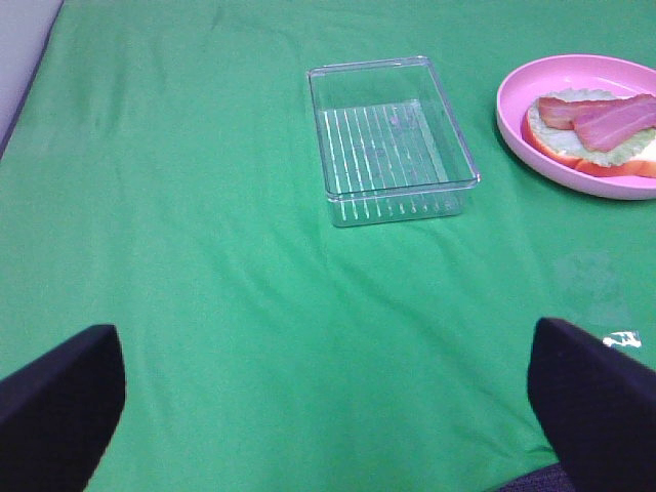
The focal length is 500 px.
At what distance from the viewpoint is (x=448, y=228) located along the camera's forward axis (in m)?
0.459

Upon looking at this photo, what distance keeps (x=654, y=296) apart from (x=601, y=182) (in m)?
0.106

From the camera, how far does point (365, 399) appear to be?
36.2 cm

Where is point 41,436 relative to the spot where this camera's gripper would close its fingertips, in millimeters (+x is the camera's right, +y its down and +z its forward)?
(-49, 5, -33)

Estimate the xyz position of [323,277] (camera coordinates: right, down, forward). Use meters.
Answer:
(-0.002, 0.046, 0.428)

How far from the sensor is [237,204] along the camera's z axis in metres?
0.483

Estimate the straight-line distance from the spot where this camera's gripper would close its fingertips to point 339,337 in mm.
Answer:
277

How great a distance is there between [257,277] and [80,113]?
0.314m

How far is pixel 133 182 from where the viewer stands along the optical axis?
0.505 m

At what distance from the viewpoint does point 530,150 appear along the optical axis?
18.80 inches

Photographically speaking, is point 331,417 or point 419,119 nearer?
point 331,417

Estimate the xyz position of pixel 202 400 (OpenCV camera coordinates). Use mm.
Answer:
(-89, 127, 365)

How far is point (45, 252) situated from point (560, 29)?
654mm

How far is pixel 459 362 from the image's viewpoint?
0.378 metres

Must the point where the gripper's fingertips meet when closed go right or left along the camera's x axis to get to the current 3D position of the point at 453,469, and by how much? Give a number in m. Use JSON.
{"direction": "right", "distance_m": 0.083}

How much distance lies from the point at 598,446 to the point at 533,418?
0.285 meters

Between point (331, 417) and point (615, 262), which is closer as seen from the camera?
point (331, 417)

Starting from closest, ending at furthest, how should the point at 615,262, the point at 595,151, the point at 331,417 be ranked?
the point at 331,417 → the point at 615,262 → the point at 595,151

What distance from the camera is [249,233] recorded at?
0.460m

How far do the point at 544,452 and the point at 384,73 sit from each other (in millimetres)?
389

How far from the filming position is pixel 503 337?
38.9 cm

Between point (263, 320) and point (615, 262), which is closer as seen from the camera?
point (263, 320)

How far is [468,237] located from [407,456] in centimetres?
19.7

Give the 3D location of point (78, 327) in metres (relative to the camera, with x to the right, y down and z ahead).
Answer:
(-0.196, 0.082, 0.404)

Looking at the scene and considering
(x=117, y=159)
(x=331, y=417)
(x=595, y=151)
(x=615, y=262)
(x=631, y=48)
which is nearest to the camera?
(x=331, y=417)

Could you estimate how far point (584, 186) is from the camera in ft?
1.517

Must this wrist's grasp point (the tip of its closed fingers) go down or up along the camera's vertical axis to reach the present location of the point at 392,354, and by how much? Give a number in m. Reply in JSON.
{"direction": "down", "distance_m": 0.067}
